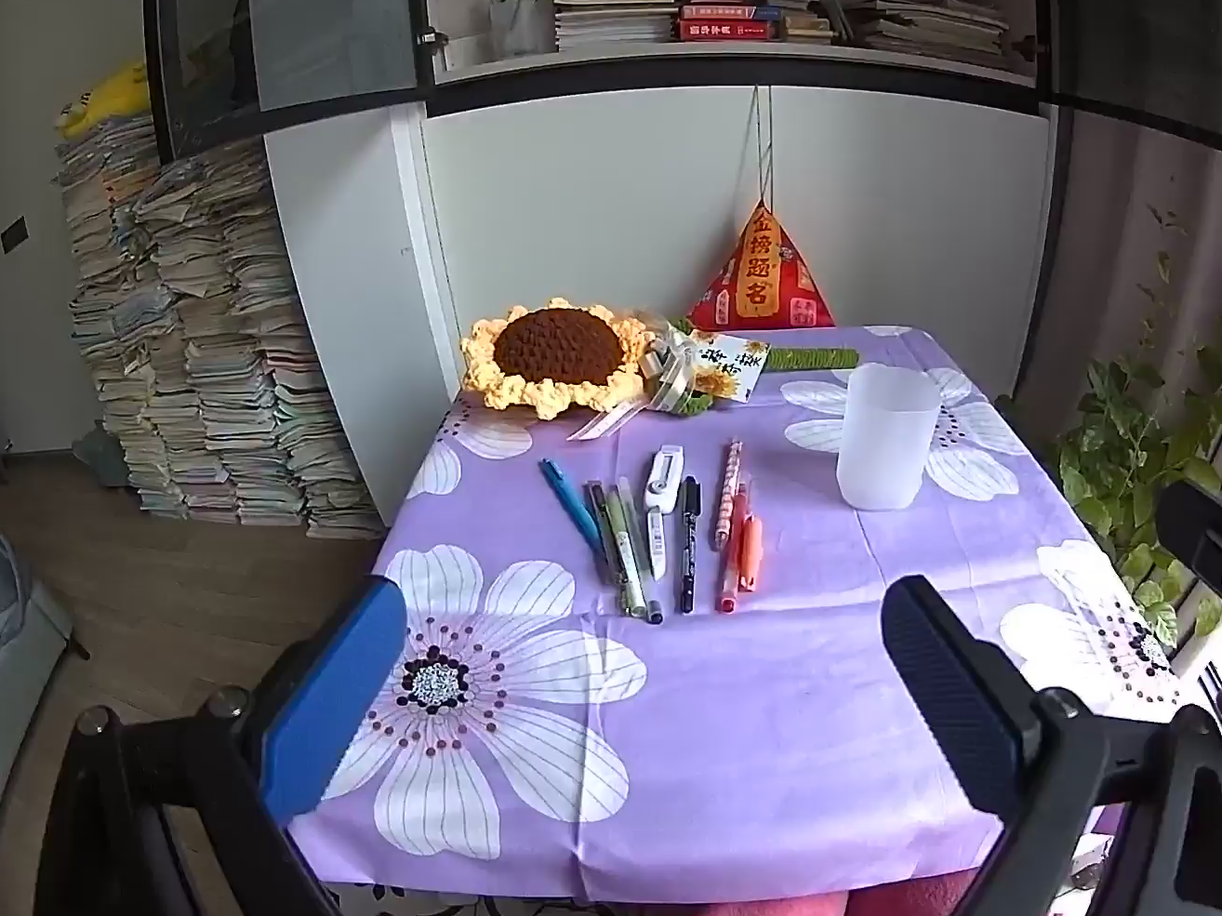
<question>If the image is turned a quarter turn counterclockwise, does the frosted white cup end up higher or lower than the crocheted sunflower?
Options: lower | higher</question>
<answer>higher</answer>
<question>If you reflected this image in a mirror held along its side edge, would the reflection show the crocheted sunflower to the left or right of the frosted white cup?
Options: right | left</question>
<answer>right</answer>
